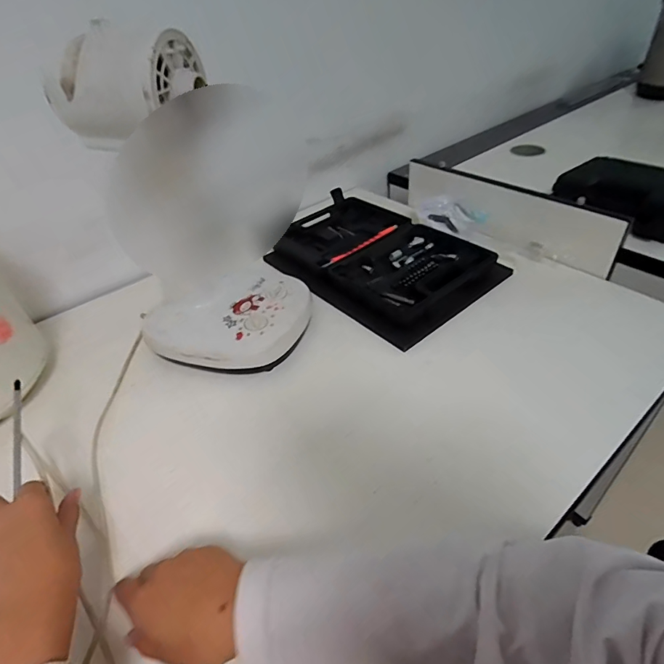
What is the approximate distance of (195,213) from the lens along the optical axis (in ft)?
2.721

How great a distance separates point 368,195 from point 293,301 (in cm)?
44.5

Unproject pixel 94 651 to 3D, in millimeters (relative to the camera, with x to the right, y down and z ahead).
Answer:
(-178, 240, 316)

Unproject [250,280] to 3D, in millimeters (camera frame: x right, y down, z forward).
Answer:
(-121, -76, 624)

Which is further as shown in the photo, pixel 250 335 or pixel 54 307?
pixel 54 307

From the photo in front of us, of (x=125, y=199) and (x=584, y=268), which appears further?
(x=125, y=199)

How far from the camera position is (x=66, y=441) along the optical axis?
0.482 metres

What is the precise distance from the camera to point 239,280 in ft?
2.070

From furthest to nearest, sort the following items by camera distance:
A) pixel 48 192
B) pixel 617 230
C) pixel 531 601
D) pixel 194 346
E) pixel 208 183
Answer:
pixel 208 183
pixel 48 192
pixel 617 230
pixel 194 346
pixel 531 601

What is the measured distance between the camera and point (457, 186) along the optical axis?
72.6 centimetres

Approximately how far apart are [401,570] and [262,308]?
1.209ft

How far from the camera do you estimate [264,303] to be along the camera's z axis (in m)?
0.575

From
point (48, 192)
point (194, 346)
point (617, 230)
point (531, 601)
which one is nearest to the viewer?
point (531, 601)

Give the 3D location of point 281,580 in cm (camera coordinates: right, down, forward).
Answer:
(-3.3, 16.3, 27.7)

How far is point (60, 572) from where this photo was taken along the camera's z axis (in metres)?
0.300

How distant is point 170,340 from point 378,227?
417 mm

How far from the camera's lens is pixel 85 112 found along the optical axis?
41.5 cm

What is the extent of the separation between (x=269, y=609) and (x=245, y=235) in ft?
2.453

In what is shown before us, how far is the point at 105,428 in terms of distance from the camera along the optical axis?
0.492 m

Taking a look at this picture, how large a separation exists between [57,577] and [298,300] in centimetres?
38.9

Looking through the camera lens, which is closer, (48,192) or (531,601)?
(531,601)

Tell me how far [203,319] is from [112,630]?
13.33 inches

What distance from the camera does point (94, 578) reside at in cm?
36.7
